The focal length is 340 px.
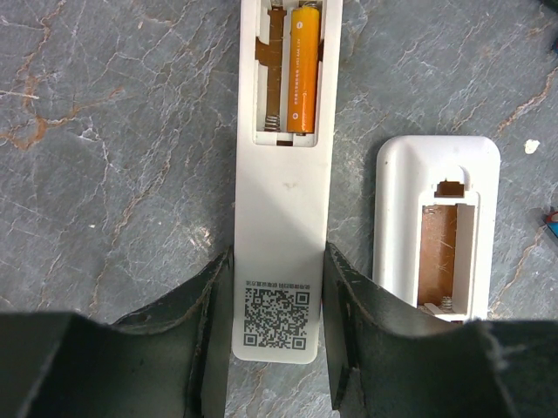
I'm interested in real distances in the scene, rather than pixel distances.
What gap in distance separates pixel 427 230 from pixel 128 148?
13.3 centimetres

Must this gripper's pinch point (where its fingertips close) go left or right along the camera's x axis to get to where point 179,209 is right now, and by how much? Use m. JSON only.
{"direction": "left", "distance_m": 0.043}

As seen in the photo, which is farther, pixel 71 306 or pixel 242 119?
pixel 71 306

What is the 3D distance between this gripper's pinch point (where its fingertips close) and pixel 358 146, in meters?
0.059

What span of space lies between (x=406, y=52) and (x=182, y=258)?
0.132 metres

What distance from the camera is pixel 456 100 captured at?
14.9cm

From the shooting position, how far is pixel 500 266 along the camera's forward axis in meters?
0.160

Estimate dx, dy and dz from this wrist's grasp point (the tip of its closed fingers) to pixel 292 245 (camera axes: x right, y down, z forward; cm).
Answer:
(0.5, -0.6, -1.6)

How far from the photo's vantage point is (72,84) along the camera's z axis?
0.140 metres

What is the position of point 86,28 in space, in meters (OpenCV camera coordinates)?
(-0.080, -0.074, 0.138)

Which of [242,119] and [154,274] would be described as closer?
[242,119]

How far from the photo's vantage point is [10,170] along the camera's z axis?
5.63 inches

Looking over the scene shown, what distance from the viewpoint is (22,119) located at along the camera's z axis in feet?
0.462

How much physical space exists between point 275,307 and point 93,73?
0.399 ft

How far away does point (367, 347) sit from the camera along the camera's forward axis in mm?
62

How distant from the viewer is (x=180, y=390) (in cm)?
6.3

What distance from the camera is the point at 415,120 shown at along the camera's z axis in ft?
0.489

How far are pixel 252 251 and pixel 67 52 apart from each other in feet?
0.364

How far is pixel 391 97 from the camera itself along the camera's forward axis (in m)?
0.147

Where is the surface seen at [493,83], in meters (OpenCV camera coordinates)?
(0.092, -0.056, 0.149)

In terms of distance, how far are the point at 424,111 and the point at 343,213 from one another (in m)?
0.057

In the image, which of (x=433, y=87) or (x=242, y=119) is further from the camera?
(x=433, y=87)

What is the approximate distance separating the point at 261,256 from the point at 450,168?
8.1 cm

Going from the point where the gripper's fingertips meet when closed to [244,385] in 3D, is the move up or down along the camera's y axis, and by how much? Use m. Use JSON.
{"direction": "down", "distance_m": 0.064}

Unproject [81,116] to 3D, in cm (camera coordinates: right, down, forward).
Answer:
(-8.5, -3.9, 14.2)
